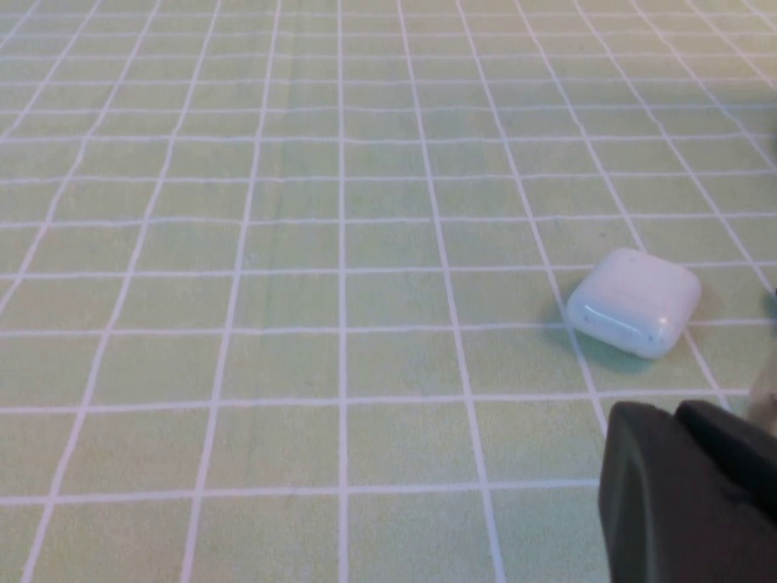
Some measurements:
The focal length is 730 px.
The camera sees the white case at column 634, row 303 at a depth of 29.3 cm.
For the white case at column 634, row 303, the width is 4.3 cm.
